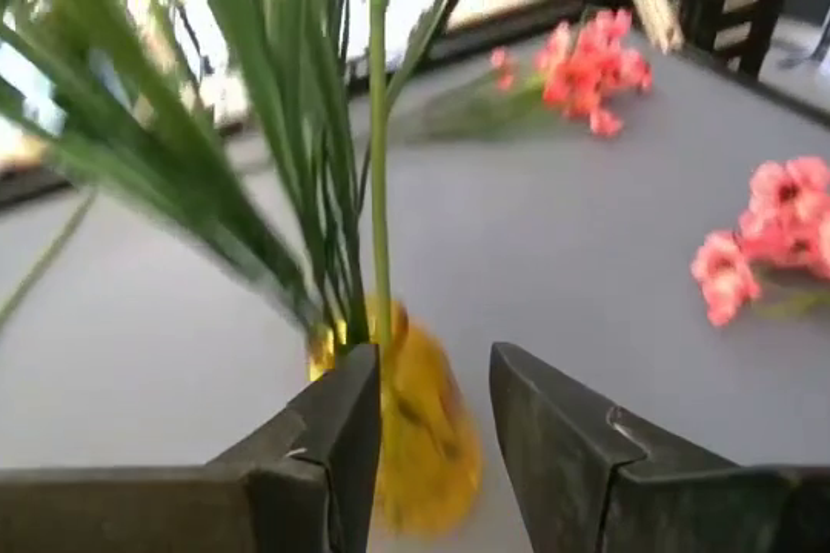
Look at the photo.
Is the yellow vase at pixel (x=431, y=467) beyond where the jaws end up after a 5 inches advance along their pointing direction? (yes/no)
No.
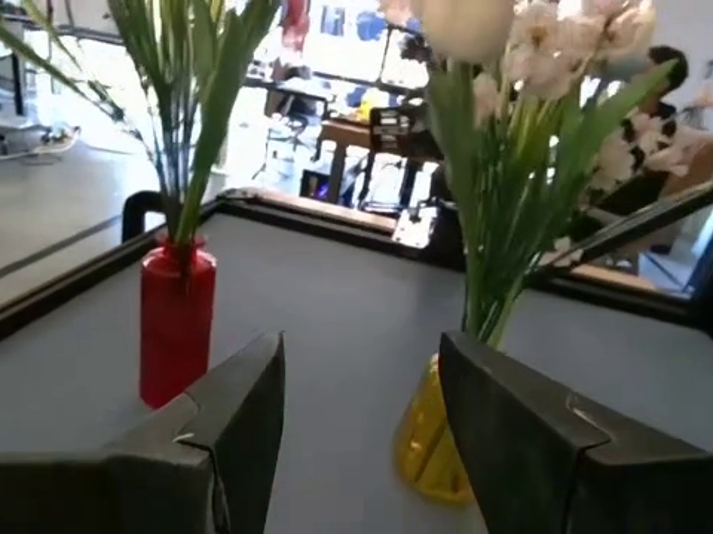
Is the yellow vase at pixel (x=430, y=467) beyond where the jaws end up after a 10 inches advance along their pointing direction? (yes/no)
No.
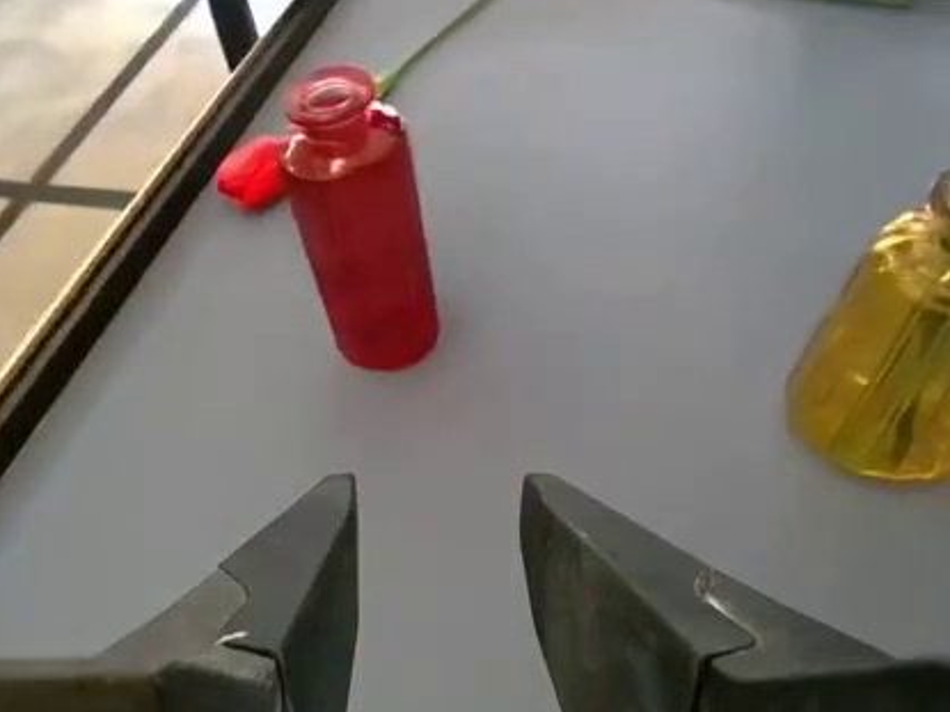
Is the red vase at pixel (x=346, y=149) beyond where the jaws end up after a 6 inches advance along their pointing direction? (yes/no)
Yes.
